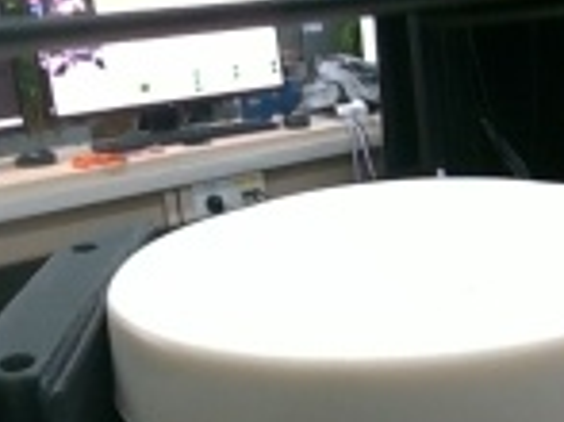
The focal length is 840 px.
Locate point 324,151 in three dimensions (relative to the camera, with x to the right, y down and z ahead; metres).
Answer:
(0.090, -0.123, 1.731)

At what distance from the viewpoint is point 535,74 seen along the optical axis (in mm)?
1382

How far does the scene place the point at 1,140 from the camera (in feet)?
5.806

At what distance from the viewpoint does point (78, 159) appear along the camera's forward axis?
164.1cm

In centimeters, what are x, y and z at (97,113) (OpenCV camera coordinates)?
(-39.3, -21.0, 182.3)

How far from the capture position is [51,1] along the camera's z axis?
177.8cm

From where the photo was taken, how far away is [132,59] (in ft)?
6.026

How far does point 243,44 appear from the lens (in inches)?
75.47

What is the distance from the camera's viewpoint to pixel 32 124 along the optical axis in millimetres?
1804

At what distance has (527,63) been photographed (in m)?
1.382

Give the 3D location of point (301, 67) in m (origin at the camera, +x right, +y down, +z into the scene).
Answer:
(0.049, -0.345, 2.012)

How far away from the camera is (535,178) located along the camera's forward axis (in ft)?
4.697
